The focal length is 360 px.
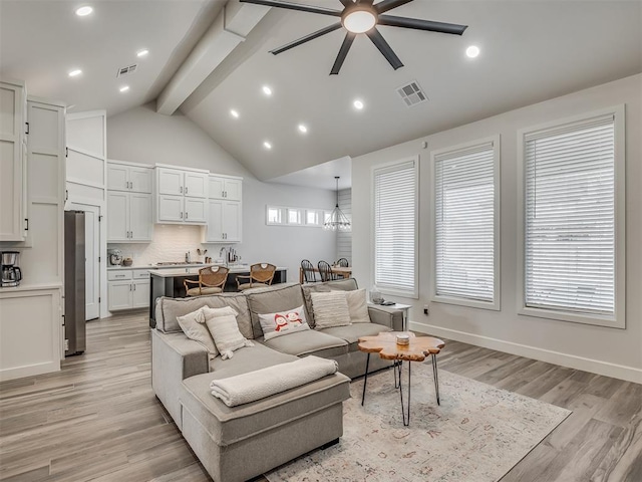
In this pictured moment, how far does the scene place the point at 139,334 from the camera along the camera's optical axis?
5266 millimetres

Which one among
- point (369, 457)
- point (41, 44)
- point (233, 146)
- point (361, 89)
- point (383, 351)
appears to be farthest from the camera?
point (233, 146)

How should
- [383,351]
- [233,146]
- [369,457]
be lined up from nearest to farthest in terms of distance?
[369,457]
[383,351]
[233,146]

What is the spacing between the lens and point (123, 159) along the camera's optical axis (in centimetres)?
723

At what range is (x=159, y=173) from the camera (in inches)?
287

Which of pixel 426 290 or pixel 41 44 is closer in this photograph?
pixel 41 44

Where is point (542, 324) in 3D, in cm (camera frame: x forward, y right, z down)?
(418, 257, 97)

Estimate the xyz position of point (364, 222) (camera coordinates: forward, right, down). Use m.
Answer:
(6.48, 0.79, -0.33)

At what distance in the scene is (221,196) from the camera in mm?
8297

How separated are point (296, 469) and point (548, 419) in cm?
201

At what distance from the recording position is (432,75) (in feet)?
14.4

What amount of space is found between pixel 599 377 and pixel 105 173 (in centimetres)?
779

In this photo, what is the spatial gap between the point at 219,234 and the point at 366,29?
620cm

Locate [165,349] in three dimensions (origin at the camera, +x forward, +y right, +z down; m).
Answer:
(2.81, -1.22, 0.85)

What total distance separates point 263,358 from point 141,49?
416 cm

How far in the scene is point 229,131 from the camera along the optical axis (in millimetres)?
7836

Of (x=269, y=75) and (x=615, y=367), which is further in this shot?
(x=269, y=75)

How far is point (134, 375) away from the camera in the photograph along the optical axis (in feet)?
12.2

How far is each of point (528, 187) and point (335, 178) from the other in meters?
5.31

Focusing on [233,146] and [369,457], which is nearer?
[369,457]

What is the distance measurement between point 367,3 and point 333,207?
331 inches

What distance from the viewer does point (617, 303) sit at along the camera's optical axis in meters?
3.61

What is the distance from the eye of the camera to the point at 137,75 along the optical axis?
5.44 meters
